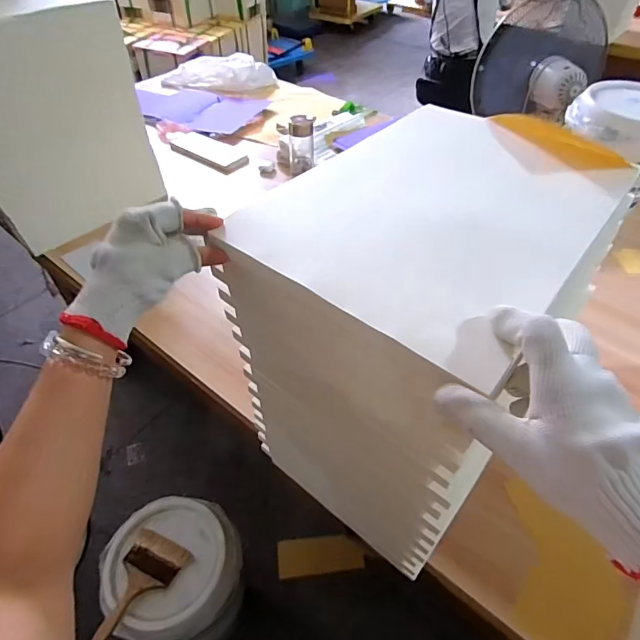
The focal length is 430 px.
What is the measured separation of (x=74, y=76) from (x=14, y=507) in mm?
1009

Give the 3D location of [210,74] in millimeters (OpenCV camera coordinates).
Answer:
(-452, -1010, 1805)

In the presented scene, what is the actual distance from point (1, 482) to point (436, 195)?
1.357ft

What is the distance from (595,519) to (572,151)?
0.422m

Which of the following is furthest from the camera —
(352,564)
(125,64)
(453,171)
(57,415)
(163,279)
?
(352,564)

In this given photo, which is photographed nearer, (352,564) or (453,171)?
(453,171)

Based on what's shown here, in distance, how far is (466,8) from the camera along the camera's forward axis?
7.299ft

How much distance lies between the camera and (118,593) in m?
0.876

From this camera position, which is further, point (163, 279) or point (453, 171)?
point (453, 171)

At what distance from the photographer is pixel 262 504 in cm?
149.0

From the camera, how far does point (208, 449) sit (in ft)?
4.961

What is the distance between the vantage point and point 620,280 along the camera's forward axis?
3.337 feet

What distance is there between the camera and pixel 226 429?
1525mm

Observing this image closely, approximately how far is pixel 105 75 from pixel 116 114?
8.4 centimetres

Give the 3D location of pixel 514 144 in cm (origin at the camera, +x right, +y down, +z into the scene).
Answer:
(22.7, -20.5, 50.7)

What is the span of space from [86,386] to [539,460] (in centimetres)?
31.8

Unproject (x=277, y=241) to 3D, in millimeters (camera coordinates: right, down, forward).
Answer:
(-36, -67, 370)

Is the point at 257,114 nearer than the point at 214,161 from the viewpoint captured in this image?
No

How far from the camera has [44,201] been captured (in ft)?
3.344

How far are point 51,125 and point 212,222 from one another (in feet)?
2.816

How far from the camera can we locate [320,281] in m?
0.332

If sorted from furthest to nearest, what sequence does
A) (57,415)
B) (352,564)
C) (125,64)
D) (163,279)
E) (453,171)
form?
(352,564), (125,64), (453,171), (163,279), (57,415)

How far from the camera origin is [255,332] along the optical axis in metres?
0.465
